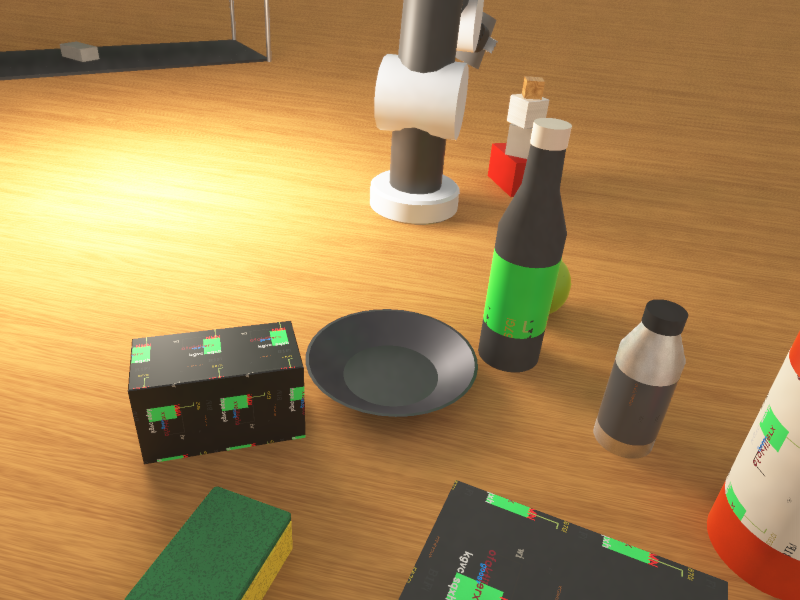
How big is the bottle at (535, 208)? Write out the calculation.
Real span ≈ 23.4 cm
Edges: (508, 371), (551, 118)
Apparent span = √((551 − 508)² + (371 − 118)²) = 257 px
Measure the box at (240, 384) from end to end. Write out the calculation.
Real span ≈ 12.3 cm
Edges: (130, 403), (303, 374)
Apparent span = √((303 − 130)² + (403 − 374)²) = 175 px
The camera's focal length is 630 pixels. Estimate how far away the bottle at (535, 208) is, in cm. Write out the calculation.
Distance = focal length × real span / apparent span = 630 × 23.4 / 257 = 57.4 cm
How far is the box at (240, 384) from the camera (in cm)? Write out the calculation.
Distance = focal length × real span / apparent span = 630 × 12.3 / 175 = 44.3 cm
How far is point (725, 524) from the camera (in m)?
0.438
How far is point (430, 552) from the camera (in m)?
0.405
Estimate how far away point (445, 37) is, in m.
0.771
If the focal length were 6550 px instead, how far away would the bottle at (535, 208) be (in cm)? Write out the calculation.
Distance = focal length × real span / apparent span = 6550 × 23.4 / 257 = 596.4 cm
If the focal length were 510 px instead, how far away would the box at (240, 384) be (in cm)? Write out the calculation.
Distance = focal length × real span / apparent span = 510 × 12.3 / 175 = 35.8 cm
